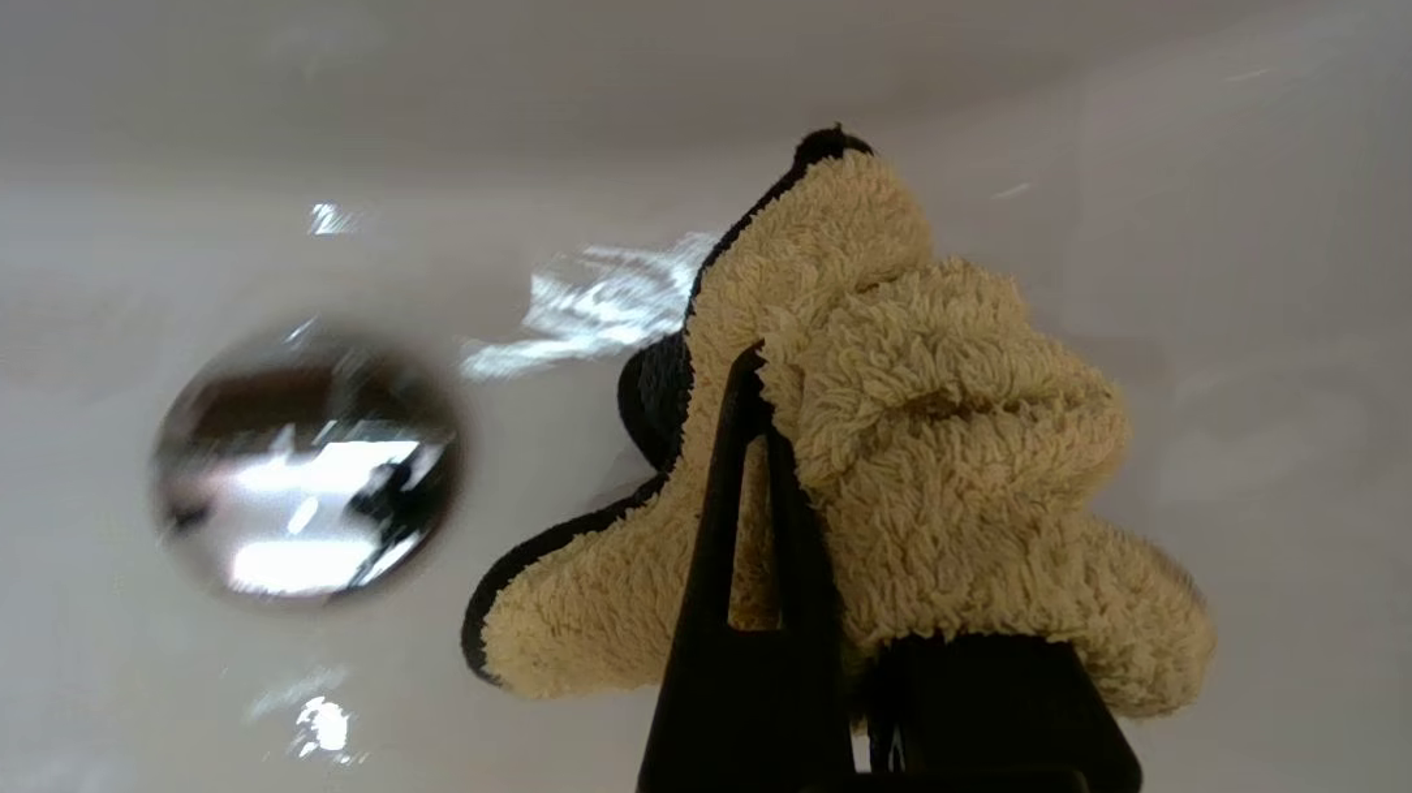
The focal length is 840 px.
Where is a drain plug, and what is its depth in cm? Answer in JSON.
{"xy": [306, 462], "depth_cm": 20.7}
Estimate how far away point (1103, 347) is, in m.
0.213
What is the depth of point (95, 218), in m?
0.200
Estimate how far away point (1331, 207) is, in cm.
19.3
